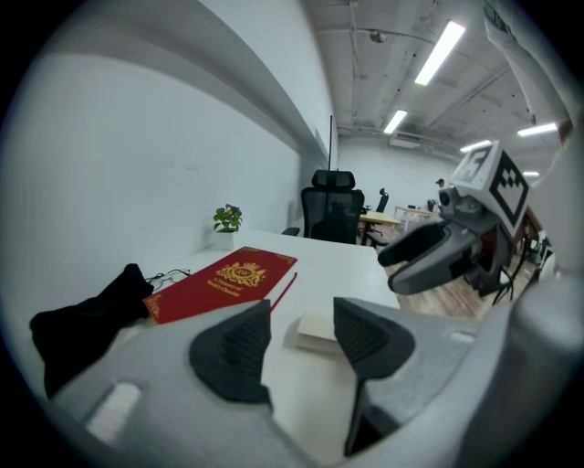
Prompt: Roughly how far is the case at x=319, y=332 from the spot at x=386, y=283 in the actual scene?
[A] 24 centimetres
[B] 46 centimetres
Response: A

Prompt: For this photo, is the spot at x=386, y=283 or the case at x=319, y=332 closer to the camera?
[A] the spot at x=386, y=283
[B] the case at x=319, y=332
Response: B

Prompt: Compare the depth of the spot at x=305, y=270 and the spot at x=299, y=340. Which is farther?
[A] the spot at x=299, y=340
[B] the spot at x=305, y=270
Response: B

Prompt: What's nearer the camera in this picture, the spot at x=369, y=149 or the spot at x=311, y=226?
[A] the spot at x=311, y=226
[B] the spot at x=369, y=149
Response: A

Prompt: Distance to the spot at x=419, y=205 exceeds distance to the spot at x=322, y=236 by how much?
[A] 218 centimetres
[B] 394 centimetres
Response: A

